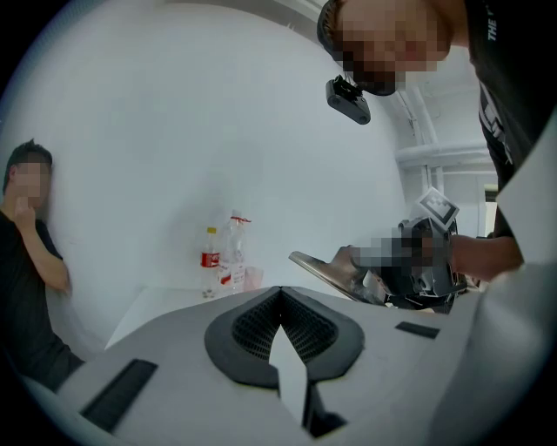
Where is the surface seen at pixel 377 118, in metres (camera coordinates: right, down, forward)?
(0.495, -0.528, 0.463)

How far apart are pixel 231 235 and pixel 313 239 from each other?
339 mm

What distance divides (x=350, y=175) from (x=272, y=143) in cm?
40.0

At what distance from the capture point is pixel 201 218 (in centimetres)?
35.3

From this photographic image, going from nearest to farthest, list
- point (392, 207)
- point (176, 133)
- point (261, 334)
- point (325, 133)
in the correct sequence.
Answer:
point (261, 334)
point (176, 133)
point (325, 133)
point (392, 207)

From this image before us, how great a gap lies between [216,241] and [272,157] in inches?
12.34

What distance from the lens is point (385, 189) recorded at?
74.0 centimetres

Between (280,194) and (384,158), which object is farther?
(384,158)

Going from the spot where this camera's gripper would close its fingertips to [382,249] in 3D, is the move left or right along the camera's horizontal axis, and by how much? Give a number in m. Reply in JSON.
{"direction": "right", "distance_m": 0.135}

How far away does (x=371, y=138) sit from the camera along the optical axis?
1.644ft

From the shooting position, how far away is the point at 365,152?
1.739 feet

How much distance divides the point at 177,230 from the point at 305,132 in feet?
1.646

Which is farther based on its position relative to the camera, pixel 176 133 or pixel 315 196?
pixel 315 196

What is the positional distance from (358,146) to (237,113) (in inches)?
20.41

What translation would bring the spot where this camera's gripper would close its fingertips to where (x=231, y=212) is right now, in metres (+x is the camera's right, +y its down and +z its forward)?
(-0.150, -0.083, 0.275)

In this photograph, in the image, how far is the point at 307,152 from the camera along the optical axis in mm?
424

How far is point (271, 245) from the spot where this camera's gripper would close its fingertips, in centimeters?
36.3

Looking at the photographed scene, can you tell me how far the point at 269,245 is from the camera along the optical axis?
0.465 m

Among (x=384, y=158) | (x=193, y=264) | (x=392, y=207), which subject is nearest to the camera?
(x=193, y=264)

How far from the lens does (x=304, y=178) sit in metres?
0.462

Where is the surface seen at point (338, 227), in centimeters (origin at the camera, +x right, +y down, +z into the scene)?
(29.1, 2.4, 61.4)

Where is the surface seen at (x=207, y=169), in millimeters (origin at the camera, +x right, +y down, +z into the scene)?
(-197, -148, 324)

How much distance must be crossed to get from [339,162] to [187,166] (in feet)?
1.811

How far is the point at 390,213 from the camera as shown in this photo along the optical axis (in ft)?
2.917

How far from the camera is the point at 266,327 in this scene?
0.083m

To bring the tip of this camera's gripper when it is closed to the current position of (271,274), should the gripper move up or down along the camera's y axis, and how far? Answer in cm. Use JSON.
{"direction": "down", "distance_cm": 14.3}

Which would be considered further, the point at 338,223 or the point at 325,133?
the point at 338,223
